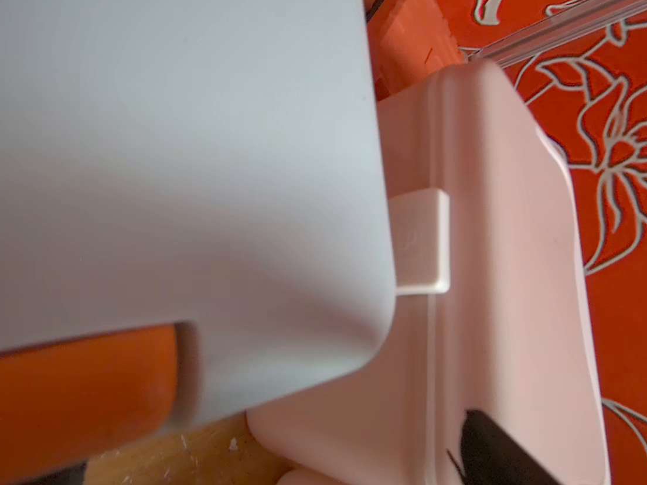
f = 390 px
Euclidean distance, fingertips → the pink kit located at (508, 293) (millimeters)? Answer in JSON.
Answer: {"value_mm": 124}
